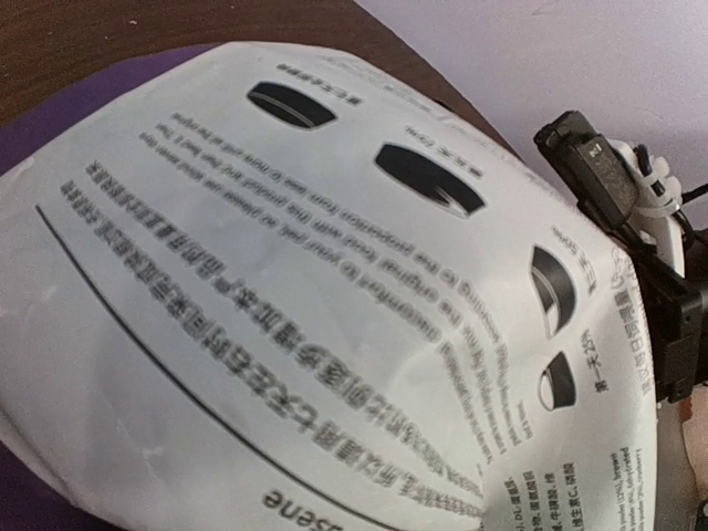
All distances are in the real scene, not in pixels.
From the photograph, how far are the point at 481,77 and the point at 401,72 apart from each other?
6.16 inches

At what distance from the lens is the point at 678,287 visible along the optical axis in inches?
4.96

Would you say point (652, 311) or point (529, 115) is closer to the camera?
point (652, 311)

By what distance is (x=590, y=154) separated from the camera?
0.428 ft

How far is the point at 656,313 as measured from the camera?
5.38 inches

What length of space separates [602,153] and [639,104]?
0.39 metres

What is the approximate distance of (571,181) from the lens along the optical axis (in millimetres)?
144

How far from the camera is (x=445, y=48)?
18.06 inches

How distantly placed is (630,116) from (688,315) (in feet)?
1.32

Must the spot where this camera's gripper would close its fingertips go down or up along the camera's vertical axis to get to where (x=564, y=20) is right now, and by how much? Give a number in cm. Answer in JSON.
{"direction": "up", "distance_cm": 38.6}

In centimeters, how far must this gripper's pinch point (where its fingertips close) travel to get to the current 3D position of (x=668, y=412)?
59.3

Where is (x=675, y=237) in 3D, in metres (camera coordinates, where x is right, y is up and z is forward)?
(0.142, 0.018, 0.128)

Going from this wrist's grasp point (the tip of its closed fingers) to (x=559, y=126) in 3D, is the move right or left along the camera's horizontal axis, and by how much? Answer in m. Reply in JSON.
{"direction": "right", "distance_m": 0.084}

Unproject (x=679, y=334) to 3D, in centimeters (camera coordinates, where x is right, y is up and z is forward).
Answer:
(13.9, -2.5, 12.2)

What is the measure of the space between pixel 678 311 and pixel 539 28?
0.44 metres

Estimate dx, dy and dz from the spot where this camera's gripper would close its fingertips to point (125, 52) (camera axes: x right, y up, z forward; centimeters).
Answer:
(-17.3, 21.5, 10.4)

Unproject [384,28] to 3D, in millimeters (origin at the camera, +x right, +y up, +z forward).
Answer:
(28, 333, 423)

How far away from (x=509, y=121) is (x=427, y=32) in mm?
176

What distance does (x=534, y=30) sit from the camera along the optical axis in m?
0.38

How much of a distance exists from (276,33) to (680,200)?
0.34 metres

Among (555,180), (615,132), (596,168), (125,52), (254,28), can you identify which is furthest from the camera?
(555,180)

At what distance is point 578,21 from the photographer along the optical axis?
348 millimetres

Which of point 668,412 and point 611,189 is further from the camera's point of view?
point 668,412

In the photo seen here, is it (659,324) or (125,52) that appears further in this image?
(125,52)

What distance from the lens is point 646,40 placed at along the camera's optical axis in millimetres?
311

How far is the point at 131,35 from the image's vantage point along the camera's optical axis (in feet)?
0.67

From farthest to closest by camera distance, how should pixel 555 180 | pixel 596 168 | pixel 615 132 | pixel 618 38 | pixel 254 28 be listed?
pixel 555 180
pixel 615 132
pixel 618 38
pixel 254 28
pixel 596 168
